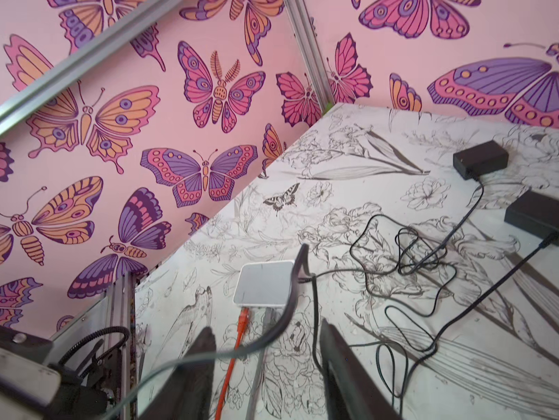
Any idea how wide the plug at (x=481, y=159) is? Report lengths in cm. Leave out the unit. 3.9
What's the depth to the plug at (x=481, y=159)? Report lengths in cm. Leave out the unit. 32.0
